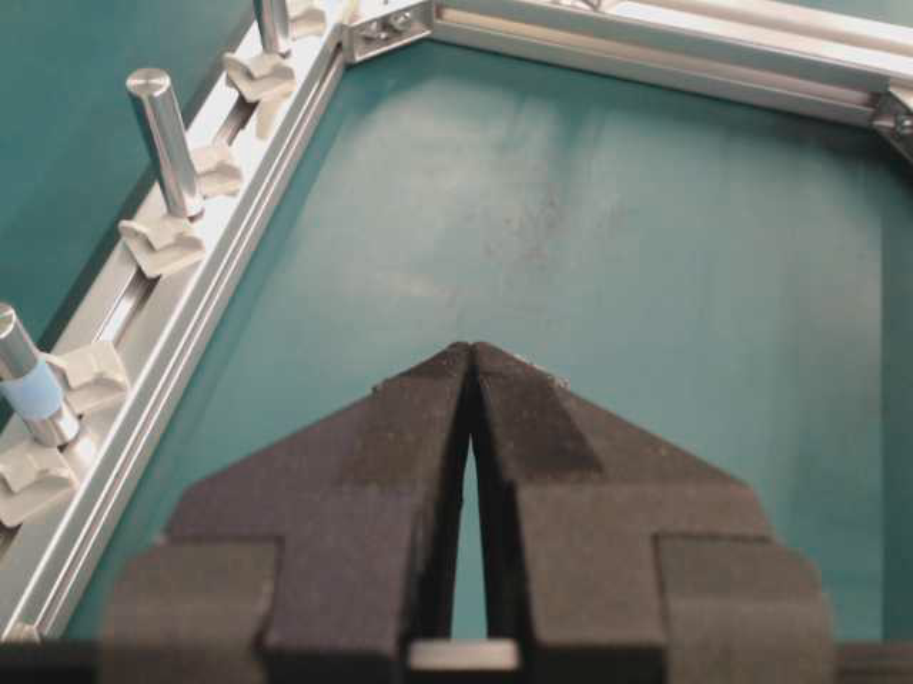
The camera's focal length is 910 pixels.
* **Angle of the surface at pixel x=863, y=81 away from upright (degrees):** 13
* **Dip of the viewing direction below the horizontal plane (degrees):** 58
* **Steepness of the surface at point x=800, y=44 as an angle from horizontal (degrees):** 9
